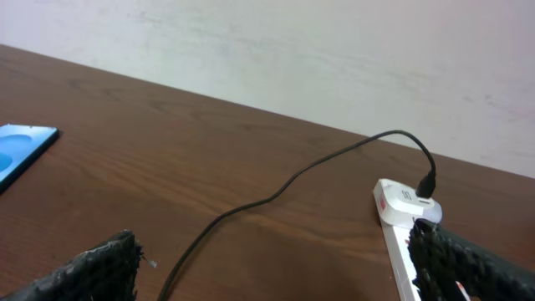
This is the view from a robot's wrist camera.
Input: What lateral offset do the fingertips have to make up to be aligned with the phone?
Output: left: 32.9 cm
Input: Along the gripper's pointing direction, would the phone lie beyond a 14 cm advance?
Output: yes
